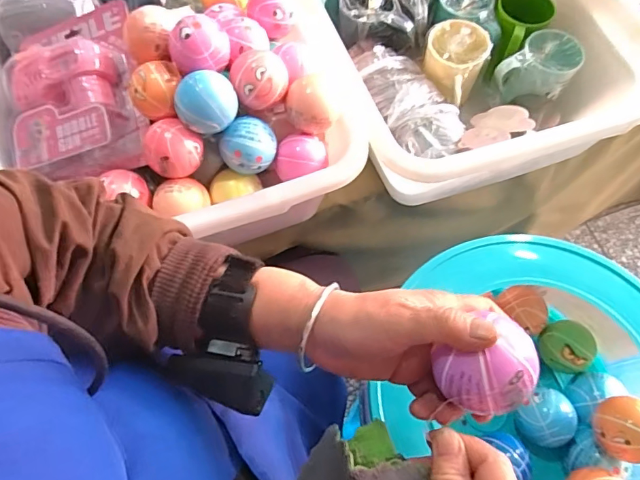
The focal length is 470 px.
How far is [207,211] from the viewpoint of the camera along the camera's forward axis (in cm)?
46.7

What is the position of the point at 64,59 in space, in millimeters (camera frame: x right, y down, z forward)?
(-273, -193, 500)

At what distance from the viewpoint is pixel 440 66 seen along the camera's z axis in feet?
2.202

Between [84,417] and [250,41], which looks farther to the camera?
[250,41]

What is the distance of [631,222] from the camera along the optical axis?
1233 mm

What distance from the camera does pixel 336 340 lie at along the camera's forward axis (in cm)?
28.7

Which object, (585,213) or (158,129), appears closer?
(158,129)

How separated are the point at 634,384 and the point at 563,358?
0.286ft

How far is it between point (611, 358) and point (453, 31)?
1.593ft

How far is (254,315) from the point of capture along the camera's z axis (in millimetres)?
307

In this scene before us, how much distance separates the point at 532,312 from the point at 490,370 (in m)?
0.329

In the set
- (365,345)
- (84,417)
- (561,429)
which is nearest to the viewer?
(84,417)

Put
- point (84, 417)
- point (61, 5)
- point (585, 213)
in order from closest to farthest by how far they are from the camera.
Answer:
point (84, 417) < point (61, 5) < point (585, 213)

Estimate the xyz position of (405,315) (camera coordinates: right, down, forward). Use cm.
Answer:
(5.0, 4.5, 27.5)

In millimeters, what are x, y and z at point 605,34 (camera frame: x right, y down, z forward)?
(393, -283, 643)

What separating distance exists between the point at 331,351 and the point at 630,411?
13.79 inches

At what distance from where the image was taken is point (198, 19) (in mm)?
461

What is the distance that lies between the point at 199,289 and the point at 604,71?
2.164ft

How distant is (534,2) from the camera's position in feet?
2.290

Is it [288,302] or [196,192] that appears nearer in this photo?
[288,302]

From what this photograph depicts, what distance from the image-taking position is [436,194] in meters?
0.621

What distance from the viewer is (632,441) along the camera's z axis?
442mm

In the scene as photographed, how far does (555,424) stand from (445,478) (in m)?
0.314
